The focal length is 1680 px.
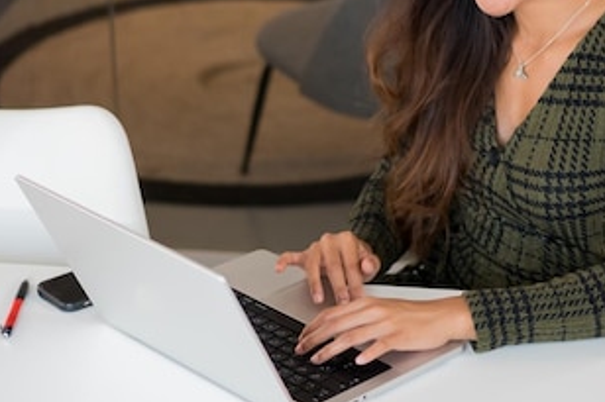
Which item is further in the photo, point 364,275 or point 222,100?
point 222,100

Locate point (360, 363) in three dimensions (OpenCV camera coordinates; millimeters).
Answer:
(64, 179, 1855)

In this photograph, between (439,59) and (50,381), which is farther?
(439,59)

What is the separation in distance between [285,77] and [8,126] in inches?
57.1

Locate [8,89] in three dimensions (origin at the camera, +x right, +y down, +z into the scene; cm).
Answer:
(-68, -26, 392)

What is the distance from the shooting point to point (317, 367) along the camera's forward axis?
1874 mm

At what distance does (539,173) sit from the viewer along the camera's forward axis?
2.18 m

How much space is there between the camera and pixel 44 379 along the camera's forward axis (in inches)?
74.3

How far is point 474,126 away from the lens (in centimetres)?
227

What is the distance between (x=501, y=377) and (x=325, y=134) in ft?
6.71

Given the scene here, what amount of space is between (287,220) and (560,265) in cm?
172

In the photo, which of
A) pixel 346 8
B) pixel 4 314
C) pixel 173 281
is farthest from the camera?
pixel 346 8

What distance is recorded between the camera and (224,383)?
1.83 m

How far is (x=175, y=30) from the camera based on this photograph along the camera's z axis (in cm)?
381

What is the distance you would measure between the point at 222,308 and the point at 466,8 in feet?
2.58

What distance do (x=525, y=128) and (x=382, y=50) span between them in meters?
0.27

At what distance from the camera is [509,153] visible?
7.24 feet

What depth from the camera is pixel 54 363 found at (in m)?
1.92

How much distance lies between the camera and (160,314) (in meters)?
1.83

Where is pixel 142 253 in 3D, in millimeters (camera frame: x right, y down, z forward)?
(-163, 54, 1730)

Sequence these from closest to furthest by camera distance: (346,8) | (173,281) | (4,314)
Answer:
1. (173,281)
2. (4,314)
3. (346,8)

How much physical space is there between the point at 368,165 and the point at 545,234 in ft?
5.48

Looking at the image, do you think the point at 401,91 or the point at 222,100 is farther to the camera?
the point at 222,100
